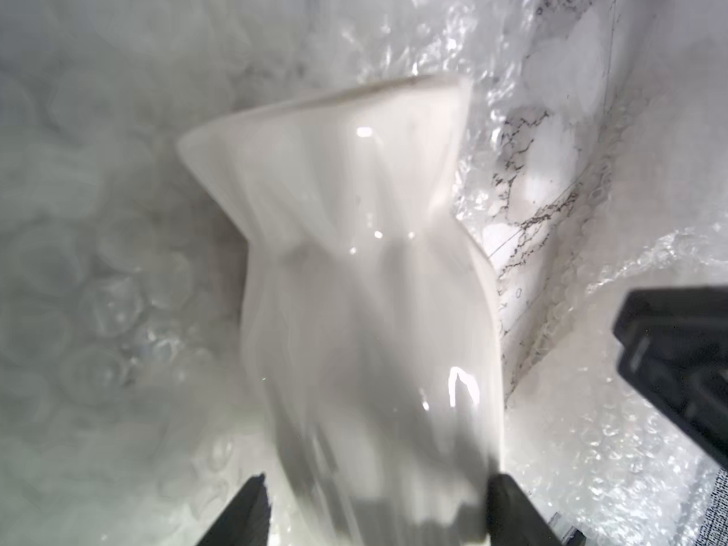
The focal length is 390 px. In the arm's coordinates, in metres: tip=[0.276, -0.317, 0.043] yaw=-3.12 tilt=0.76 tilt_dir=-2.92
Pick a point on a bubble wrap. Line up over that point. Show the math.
Bubble wrap: pixel (670, 221)
Where the gripper would land: (363, 493)
Offset right in the image ≈ 0.198 m
Offset up in the image ≈ 0.038 m
Image right, in the arm's axes = (cos(yaw), sin(yaw)) = (cos(-3.12), sin(-3.12)) = (-1.000, -0.022)
Image up, in the arm's axes = (-sin(yaw), cos(yaw)) = (0.022, -1.000)
Move = offset right · image right + offset up · image up = 0.198 · (-1.000, -0.022) + 0.038 · (0.022, -1.000) = (-0.197, -0.042) m
Goal = tip + move = (0.276, -0.317) + (-0.197, -0.042) = (0.079, -0.359) m
Distance to move = √((-0.197)² + (-0.042)²) = 0.201 m
Lined up to begin with (within 0.02 m)? 0.201 ≥ 0.02, so no
